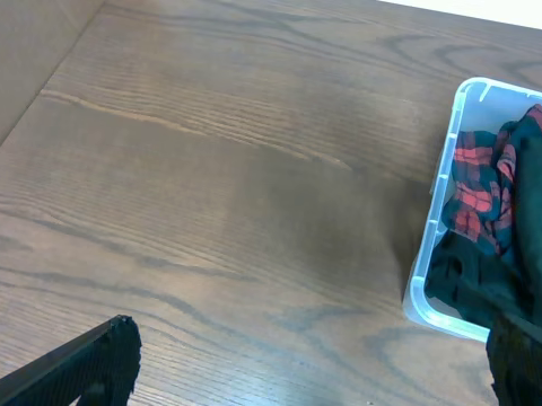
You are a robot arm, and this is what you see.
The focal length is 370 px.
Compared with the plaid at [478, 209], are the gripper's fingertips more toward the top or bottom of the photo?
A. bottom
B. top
A. bottom
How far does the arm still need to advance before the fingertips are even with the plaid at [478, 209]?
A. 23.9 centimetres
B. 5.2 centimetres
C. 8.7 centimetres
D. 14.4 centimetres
A. 23.9 centimetres
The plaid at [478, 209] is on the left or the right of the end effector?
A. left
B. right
B. right
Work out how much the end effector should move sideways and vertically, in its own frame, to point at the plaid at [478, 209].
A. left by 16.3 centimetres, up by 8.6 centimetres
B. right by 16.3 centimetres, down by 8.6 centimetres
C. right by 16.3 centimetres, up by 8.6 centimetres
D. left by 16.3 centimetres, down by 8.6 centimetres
B. right by 16.3 centimetres, down by 8.6 centimetres
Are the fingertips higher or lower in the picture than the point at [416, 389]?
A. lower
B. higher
B. higher
